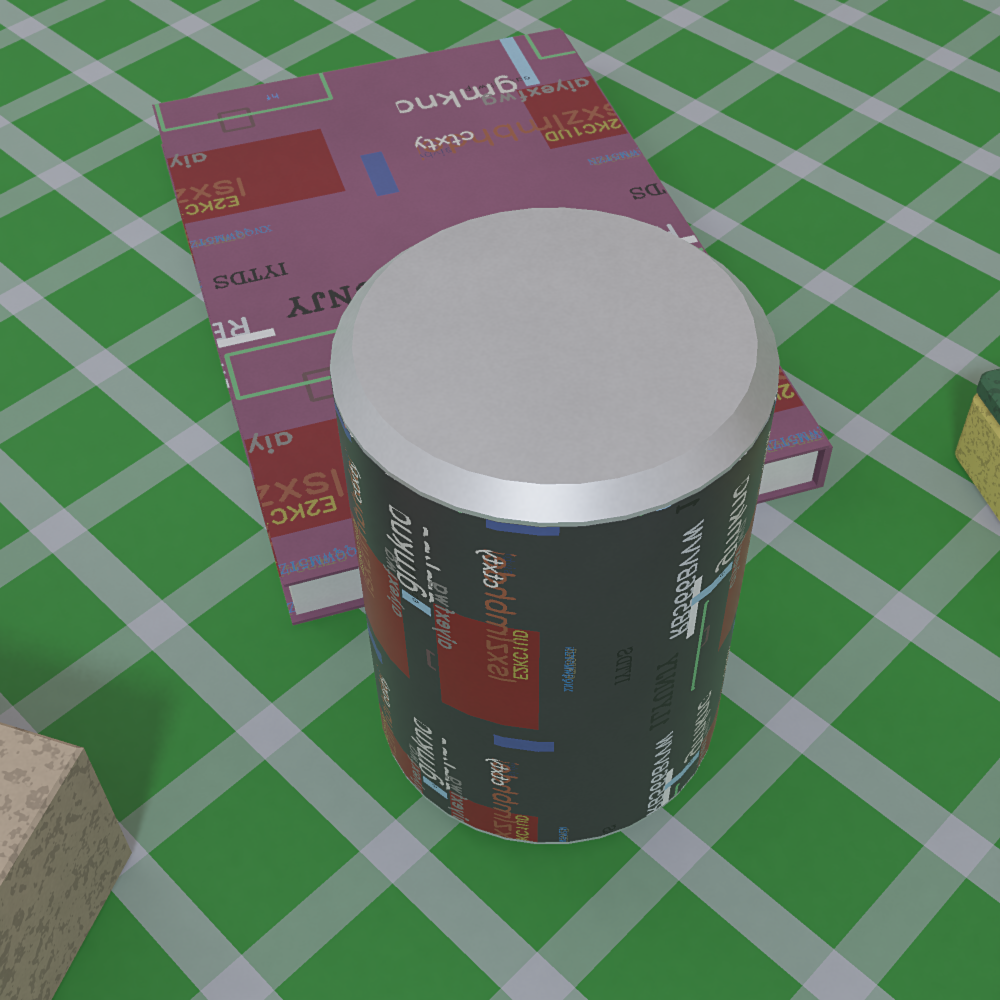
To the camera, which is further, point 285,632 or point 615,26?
point 615,26

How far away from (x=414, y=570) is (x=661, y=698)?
0.181 ft

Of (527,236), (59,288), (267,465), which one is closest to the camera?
(527,236)

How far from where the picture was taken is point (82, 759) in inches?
10.23

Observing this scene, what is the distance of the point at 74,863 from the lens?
26.7 cm

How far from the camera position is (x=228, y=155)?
1.386 ft

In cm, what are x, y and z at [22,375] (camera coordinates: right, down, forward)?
(-13.0, -3.4, 38.5)

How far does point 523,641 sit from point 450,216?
7.82 inches

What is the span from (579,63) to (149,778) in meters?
0.268

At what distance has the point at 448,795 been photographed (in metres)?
0.284

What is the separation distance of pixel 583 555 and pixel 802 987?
111 millimetres

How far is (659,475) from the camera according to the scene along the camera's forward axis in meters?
0.211

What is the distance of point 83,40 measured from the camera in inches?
19.46

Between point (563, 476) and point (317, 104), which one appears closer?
point (563, 476)

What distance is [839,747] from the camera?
0.305m

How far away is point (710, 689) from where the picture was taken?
273 millimetres

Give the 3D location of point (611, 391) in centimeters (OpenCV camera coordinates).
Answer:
(1.8, -1.7, 22.2)
